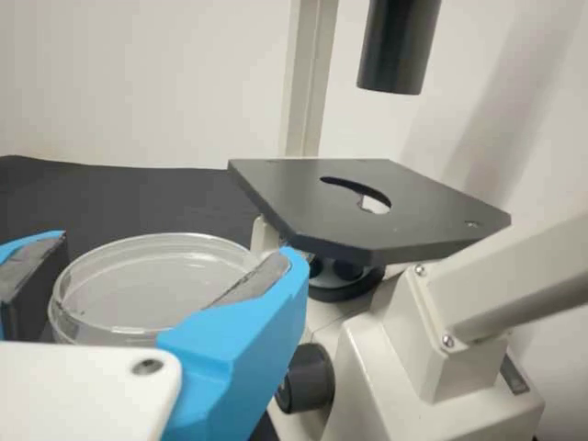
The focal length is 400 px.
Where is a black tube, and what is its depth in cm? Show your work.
Pixel: (399, 43)
Edges: (364, 38), (430, 49)
Size in pixels = √((430 - 364)² + (49 - 38)²) = 67 px
True size ≈ 4.8 cm
Depth = focal length · true size / size in pixels = 400 · 4.8 / 67 = 28.7 cm
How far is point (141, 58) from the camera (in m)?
1.043
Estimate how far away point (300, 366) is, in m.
0.287
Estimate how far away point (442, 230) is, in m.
0.284
